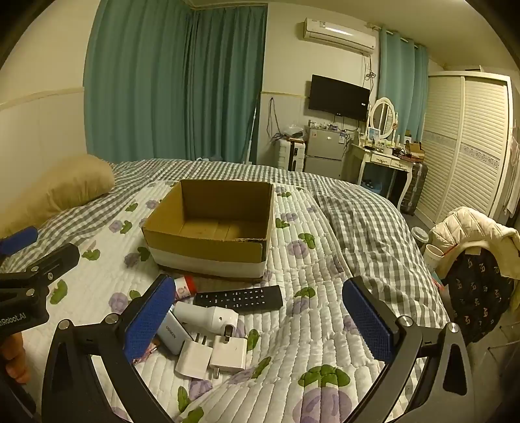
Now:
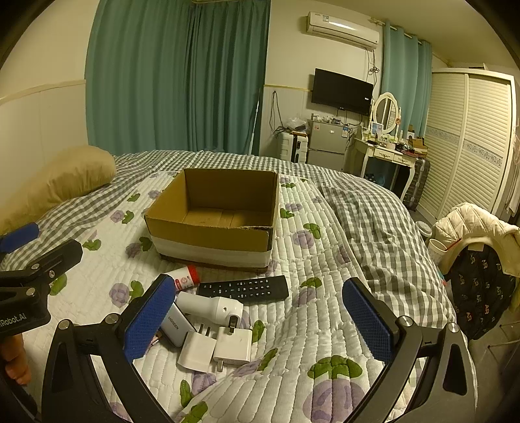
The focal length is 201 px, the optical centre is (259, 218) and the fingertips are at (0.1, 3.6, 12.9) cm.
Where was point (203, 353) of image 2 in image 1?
[200, 360]
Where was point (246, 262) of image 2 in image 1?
[241, 272]
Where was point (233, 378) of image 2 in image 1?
[228, 385]
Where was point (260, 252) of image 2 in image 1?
[254, 263]
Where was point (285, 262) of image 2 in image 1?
[279, 272]
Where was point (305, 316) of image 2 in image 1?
[298, 326]
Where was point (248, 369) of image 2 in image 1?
[243, 376]
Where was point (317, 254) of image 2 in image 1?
[311, 264]
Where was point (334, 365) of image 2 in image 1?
[323, 374]
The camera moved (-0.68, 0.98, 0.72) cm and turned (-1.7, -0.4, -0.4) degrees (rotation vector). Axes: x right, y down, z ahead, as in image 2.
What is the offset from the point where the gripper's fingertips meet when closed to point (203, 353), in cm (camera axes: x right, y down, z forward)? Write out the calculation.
Match in image 1: (200, 360)
Lens distortion: too large to triangulate
Depth ~ 21.1 cm
Right of the camera ~ -7.3 cm
Down from the camera ~ 17.5 cm
From the fingertips = (right, down, depth) - fingertips = (-7.3, 17.5, 21.1) - (0.1, 3.6, 12.9) = (-7.4, 13.9, 8.2) cm
Between the fingers? no
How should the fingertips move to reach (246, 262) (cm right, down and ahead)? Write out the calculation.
Match in image 1: (241, 272)
Lens distortion: small
With the camera's turn undone = (241, 272) rotated by (1.7, 0.4, 0.4) degrees = (242, 266)
Disparity in x = 242 - 246 = -4 px, too small to triangulate
Depth ~ 33.4 cm
Right of the camera = (x - centre x) * depth / focal length = (246 - 259) * 33.4 / 201 = -2.2 cm
Down from the camera = (y - centre y) * depth / focal length = (262 - 218) * 33.4 / 201 = 7.3 cm
From the fingertips = (right, down, depth) - fingertips = (-2.2, 7.3, 33.4) - (0.1, 3.6, 12.9) = (-2.3, 3.7, 20.5) cm
Between the fingers? no
